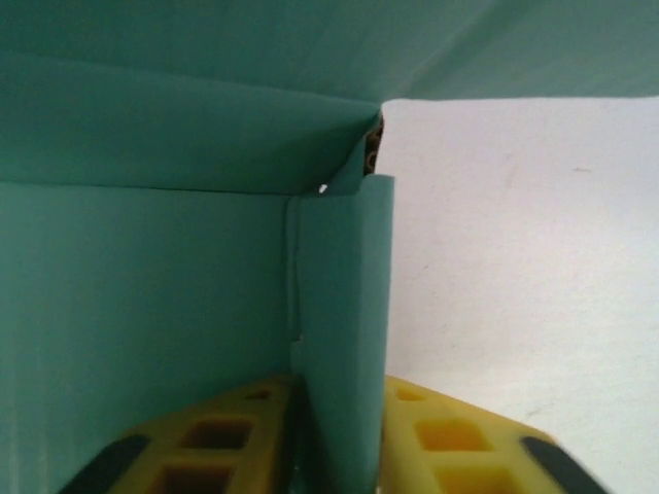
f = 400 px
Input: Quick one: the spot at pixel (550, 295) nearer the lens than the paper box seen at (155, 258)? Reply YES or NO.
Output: NO.
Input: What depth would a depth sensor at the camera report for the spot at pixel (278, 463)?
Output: Roughly 2.7 in.
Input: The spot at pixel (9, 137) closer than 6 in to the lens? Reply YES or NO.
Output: YES.
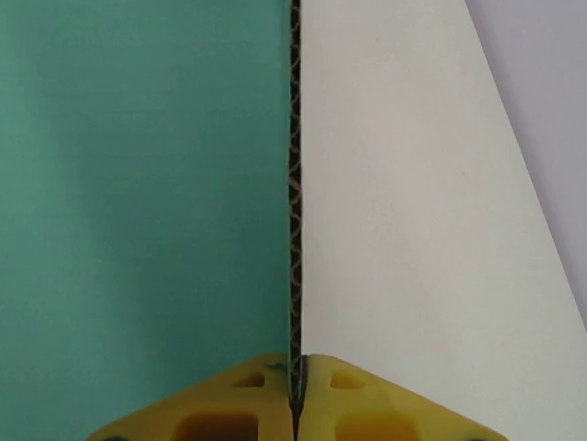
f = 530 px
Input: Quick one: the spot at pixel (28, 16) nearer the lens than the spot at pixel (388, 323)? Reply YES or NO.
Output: YES.
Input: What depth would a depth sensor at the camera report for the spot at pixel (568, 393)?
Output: Roughly 16.8 in.
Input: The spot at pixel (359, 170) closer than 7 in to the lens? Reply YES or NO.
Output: NO.
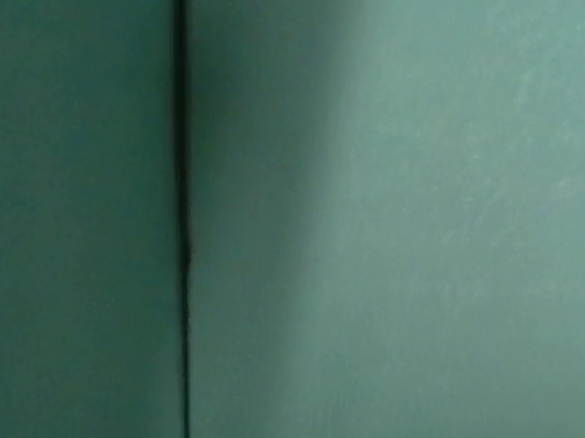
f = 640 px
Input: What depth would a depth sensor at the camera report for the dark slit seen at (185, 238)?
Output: Roughly 2.2 in.
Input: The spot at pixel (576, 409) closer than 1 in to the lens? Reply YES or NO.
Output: NO.
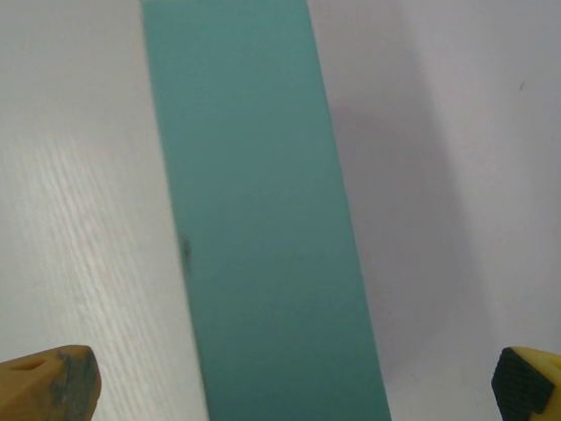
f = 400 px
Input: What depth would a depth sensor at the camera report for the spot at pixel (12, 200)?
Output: Roughly 8.0 in.
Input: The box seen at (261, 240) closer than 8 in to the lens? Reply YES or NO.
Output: YES.
